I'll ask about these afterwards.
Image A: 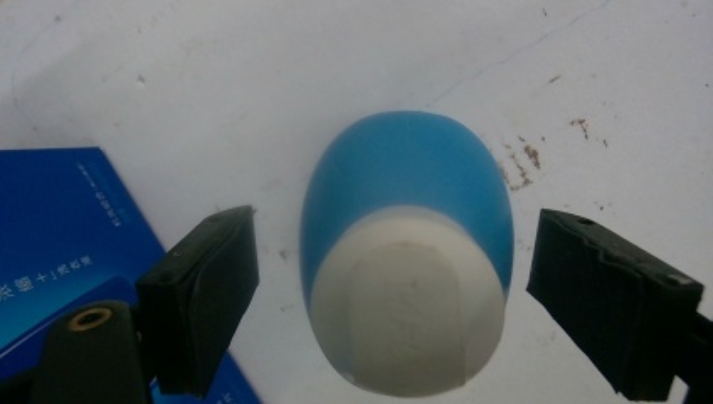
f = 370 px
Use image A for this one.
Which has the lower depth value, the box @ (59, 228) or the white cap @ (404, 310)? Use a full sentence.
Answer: The box @ (59, 228) and the white cap @ (404, 310) differ in depth, and the closer of them is the white cap.
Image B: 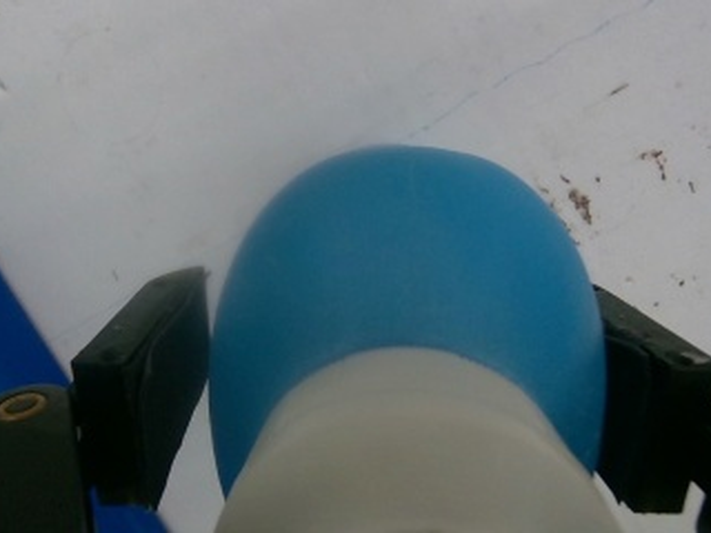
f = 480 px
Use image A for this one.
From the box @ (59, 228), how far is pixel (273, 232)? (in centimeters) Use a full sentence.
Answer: In the real scene, the box @ (59, 228) and pixel (273, 232) are separated by 12.2 cm, point to point.
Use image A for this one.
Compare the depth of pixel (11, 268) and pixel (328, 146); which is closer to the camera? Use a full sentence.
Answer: Of the two, pixel (11, 268) and pixel (328, 146), the one nearest the camera is pixel (11, 268).
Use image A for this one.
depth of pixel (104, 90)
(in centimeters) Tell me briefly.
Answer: Pixel (104, 90) lies at roughly 25.4 cm from the camera.
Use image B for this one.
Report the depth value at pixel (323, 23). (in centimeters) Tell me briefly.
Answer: Pixel (323, 23) has a depth from the camera of 20.2 cm.
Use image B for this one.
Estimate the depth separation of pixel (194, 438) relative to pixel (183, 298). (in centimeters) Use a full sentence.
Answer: Measured from the camera, pixel (194, 438) sits behind pixel (183, 298) by 15.2 cm.
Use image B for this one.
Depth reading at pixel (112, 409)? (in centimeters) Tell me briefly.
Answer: Pixel (112, 409) appears at a camera distance of 7.0 cm.
